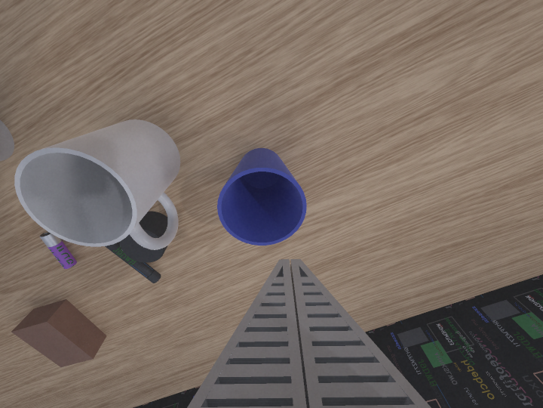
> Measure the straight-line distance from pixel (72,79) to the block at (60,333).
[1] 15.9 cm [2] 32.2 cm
[2] 32.2 cm
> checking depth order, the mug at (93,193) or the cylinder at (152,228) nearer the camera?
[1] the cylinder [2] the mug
[2] the mug
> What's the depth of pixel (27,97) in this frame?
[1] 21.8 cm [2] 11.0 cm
[1] 21.8 cm
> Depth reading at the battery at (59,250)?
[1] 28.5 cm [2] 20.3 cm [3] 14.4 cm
[1] 28.5 cm
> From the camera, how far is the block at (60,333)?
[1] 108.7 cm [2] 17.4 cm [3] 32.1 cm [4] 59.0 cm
[3] 32.1 cm
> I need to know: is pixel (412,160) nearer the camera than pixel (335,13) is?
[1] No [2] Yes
[1] No
